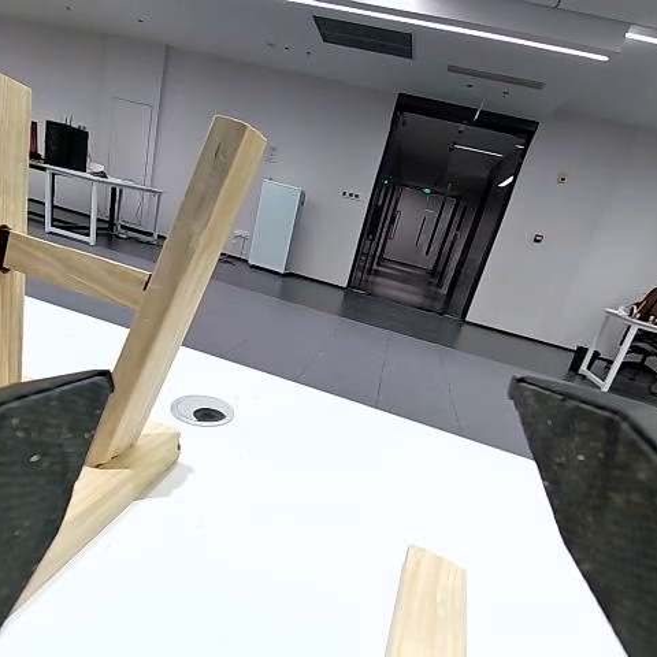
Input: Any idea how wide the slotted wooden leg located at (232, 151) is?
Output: About 3.1 cm.
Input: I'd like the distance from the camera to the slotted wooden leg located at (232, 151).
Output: About 21.7 cm.
